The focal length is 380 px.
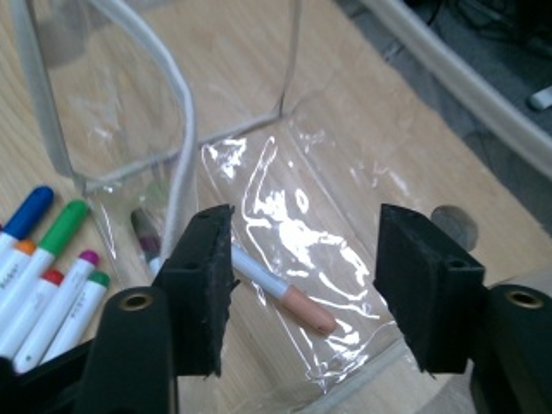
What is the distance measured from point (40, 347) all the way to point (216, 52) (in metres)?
0.319

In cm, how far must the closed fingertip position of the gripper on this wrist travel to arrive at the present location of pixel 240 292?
19.6

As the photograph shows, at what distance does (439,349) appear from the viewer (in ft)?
0.251

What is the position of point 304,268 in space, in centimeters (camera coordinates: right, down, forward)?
(2.4, 5.1, 31.4)

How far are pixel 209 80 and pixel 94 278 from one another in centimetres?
22.6

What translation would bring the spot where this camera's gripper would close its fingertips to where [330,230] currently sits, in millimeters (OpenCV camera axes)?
(40, 12, 221)

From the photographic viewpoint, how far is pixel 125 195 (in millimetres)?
315

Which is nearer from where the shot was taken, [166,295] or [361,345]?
[166,295]

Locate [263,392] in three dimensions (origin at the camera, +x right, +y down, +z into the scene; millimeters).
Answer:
(-9, 133, 267)

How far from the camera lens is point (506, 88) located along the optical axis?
1.437m

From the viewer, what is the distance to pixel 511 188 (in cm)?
39.0

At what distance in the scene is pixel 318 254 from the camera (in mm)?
321

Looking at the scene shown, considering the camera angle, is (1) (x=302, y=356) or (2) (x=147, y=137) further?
(2) (x=147, y=137)

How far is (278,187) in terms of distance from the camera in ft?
1.129

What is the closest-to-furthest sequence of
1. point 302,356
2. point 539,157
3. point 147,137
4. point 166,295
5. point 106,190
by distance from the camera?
point 166,295
point 539,157
point 302,356
point 106,190
point 147,137

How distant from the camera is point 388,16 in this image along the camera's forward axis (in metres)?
0.156

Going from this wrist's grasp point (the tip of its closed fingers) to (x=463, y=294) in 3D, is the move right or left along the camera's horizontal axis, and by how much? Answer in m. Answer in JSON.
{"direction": "right", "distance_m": 0.028}

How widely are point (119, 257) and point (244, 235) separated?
0.100 metres

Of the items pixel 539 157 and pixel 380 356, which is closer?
pixel 539 157

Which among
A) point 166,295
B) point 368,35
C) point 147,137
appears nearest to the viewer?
point 166,295

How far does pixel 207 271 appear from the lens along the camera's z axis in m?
0.074

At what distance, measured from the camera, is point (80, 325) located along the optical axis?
0.840ft

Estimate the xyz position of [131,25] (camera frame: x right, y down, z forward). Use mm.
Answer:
(-53, -67, 136)

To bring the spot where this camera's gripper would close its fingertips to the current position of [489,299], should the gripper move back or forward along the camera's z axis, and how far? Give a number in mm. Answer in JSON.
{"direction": "back", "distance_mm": 43}

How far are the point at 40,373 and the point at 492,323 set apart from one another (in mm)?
78

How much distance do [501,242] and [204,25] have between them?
38.6cm

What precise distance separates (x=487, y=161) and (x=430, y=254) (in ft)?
1.251
